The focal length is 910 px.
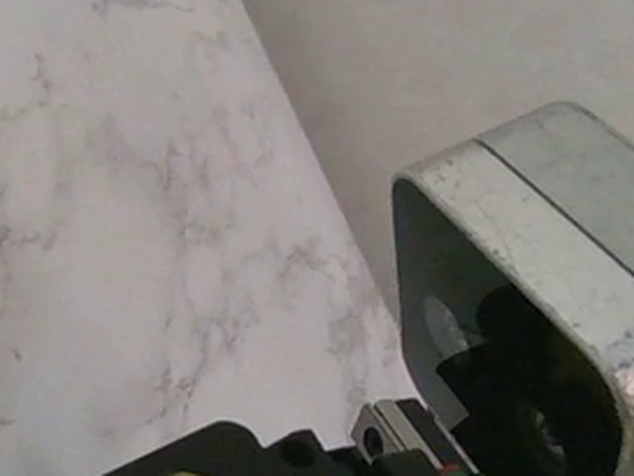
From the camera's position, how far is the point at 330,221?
0.605 m

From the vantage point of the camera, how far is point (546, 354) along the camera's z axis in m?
0.091

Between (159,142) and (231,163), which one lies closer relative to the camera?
(159,142)

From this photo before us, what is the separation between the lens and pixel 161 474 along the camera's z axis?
0.141m

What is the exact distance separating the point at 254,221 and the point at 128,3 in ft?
0.408

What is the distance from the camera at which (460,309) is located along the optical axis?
106 mm

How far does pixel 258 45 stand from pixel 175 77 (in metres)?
0.154

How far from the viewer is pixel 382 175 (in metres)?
0.671

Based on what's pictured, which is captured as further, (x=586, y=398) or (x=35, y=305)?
(x=35, y=305)

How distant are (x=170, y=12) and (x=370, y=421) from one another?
1.122 ft

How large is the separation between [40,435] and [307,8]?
1.412 ft

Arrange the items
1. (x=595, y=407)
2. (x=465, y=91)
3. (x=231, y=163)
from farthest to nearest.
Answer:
(x=465, y=91)
(x=231, y=163)
(x=595, y=407)

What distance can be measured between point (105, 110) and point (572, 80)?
14.55 inches

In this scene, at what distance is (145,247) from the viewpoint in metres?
0.354

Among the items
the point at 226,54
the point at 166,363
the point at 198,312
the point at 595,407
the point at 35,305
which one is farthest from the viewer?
the point at 226,54

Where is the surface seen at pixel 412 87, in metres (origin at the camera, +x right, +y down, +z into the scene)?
(0.063, -0.101, 0.641)

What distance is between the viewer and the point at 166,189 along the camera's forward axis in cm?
39.0

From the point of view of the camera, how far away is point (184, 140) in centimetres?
42.4

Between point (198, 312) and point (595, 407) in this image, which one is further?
point (198, 312)

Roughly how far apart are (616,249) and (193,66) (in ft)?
1.298

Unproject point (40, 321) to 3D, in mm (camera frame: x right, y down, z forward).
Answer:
(-86, 26, 274)

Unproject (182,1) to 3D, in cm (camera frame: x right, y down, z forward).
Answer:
(-7.2, -12.4, 48.5)

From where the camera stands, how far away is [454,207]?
3.88 inches
